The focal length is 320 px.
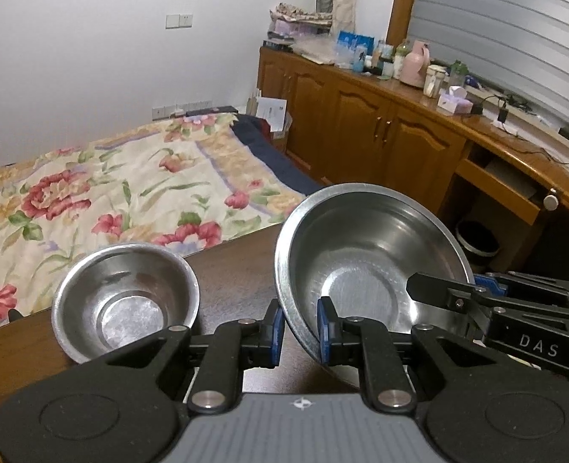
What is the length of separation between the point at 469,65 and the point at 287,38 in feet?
3.55

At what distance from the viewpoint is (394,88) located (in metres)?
1.27

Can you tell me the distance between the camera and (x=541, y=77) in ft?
3.11

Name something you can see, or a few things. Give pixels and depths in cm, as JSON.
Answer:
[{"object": "flowered bed", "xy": [102, 189], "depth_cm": 86.0}, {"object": "dark table", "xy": [233, 273], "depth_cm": 31.7}, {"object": "large bowl", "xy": [368, 261], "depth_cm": 21.4}, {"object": "small bowl", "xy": [124, 300], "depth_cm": 26.6}]

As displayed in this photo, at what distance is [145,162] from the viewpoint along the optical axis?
100.2cm

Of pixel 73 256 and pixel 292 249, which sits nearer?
pixel 292 249

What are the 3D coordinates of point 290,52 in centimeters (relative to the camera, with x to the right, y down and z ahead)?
(2.4, -109.8, 171.7)

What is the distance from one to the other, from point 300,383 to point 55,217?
0.86 meters

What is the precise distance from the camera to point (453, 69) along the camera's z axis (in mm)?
1173

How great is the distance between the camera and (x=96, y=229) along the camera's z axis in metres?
0.73

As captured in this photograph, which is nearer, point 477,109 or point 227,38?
point 477,109

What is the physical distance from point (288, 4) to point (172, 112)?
3.582 ft

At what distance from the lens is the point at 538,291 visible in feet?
0.52

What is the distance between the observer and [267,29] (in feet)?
6.02

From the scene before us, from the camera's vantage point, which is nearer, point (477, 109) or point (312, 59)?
point (477, 109)

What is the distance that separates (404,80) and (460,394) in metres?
1.62

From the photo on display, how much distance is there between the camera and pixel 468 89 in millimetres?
1209

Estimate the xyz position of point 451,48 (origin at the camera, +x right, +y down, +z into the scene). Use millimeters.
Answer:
(857, -963, 1279)
